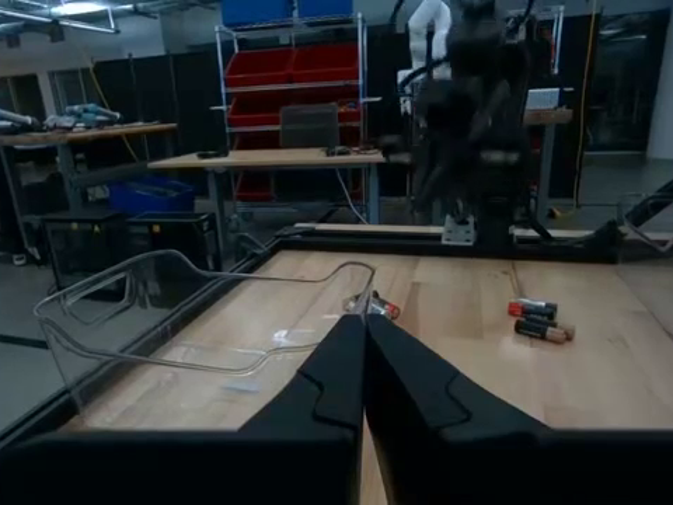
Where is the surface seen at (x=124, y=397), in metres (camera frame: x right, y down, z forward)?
(-0.199, 0.136, 0.415)

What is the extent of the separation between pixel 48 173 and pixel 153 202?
1.064 meters

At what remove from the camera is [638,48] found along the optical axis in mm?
4434

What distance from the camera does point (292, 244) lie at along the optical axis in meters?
0.825

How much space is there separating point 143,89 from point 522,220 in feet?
13.975

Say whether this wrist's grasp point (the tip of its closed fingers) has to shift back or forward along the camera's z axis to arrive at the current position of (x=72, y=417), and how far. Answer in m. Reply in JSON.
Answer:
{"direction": "forward", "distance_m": 0.275}

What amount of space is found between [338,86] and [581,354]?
3406mm

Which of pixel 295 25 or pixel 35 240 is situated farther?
pixel 295 25

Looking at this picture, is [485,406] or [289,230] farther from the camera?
[289,230]

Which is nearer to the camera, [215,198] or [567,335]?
[567,335]

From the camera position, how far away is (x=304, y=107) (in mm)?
3424

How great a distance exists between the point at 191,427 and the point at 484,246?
54.0 cm

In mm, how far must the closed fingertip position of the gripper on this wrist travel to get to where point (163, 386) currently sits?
381

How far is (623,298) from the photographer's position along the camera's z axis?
1.898 feet

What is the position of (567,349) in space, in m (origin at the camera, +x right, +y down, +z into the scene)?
(0.234, 0.099, 0.467)

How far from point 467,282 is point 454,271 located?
42 mm

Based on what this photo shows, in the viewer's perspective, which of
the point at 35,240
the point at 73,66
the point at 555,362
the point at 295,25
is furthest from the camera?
the point at 73,66

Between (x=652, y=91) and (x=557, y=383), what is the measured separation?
523.3 centimetres

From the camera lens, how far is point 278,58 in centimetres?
365.4

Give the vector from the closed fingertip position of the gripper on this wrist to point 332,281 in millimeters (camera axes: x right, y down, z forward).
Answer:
(-11, 23, 565)

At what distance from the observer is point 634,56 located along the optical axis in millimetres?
4450

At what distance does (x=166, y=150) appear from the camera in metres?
4.139

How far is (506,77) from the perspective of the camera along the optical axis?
21.16 inches

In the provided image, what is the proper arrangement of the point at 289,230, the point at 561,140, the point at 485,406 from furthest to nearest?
the point at 561,140
the point at 289,230
the point at 485,406

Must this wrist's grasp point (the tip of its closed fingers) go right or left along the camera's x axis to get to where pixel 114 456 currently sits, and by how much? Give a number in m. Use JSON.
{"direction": "left", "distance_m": 0.023}

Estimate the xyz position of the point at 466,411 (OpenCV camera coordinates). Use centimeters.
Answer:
(1.7, 2.1, 6.2)

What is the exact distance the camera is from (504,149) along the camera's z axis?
498 millimetres
